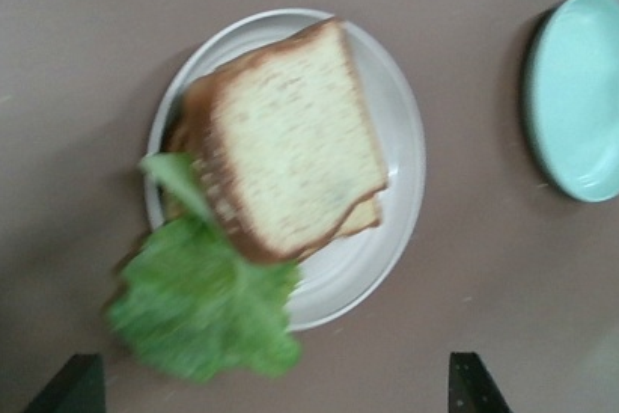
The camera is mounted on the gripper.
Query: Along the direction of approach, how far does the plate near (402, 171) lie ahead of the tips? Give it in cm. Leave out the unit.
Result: 26.0
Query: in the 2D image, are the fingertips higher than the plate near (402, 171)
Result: no
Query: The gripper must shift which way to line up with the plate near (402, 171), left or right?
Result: right
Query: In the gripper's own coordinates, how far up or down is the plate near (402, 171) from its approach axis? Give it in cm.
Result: 2.0 up
